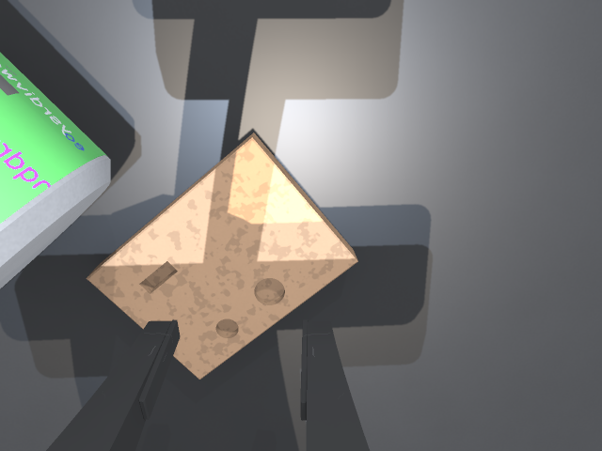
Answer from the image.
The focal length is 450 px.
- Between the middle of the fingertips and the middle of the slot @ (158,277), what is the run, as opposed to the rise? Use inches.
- 1.1 inches.
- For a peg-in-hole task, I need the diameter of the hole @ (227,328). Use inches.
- 0.3 inches.
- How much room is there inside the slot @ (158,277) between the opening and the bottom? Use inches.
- 0.2 inches.
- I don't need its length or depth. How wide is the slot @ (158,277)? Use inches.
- 0.2 inches.
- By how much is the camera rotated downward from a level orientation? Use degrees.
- 70°.
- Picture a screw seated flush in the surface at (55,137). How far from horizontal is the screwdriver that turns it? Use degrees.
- 8°.
